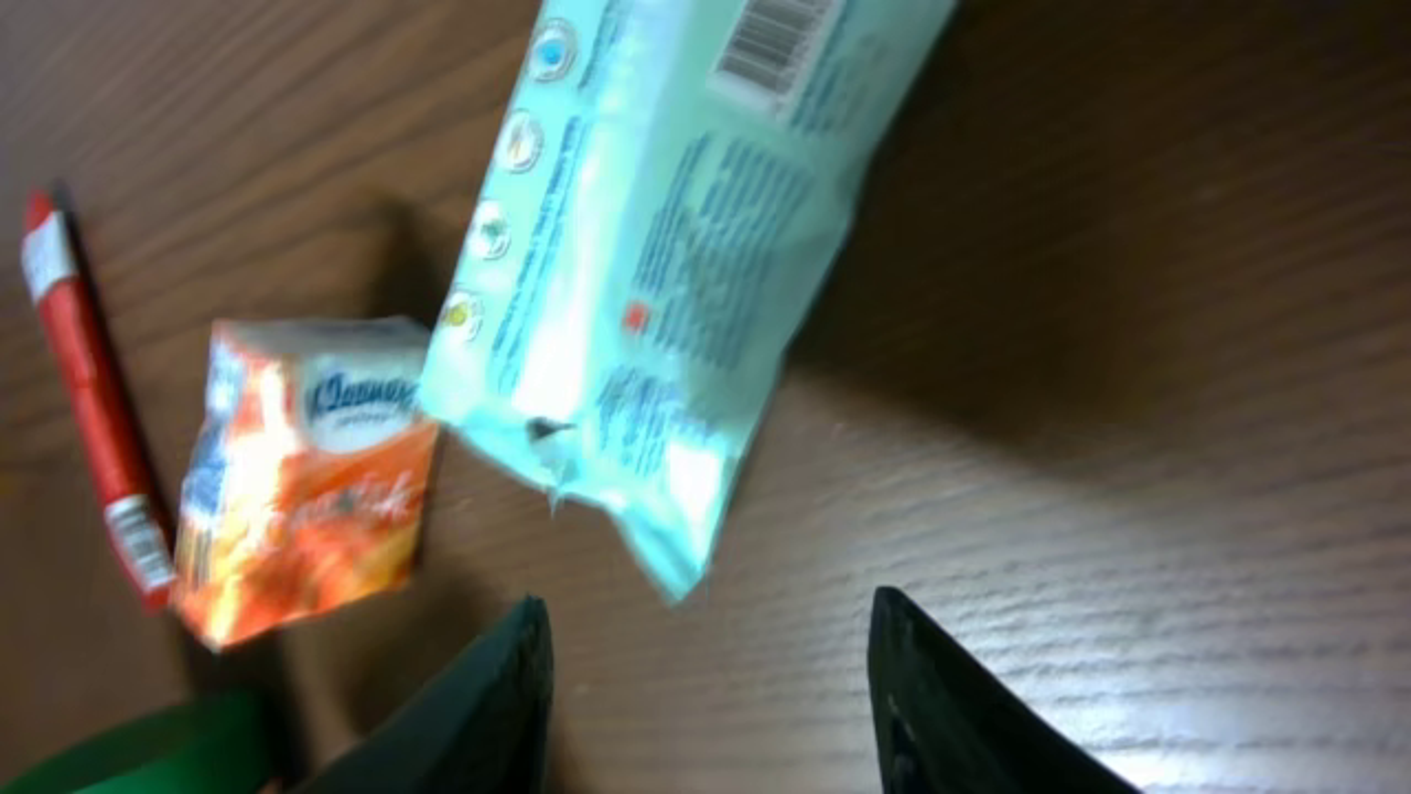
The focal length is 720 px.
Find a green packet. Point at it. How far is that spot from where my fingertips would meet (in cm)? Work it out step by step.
Where the fingertips would meet: pixel (697, 656), depth: about 9.5 cm
Green packet: pixel (702, 109), depth: about 12.6 cm
Ahead = object depth - fingertip depth = 12.6 - 9.5 = 3.1 cm
Right of the fingertips: about 0.1 cm
Down from the fingertips: about -8.5 cm
Total distance = sqrt(ahead^2 + right^2 + down^2) = sqrt(3.1^2 + 0.1^2 + (-8.5)^2) = 9.0 cm
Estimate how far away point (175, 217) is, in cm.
23.6
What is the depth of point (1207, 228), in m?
0.117
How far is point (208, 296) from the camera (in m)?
0.233
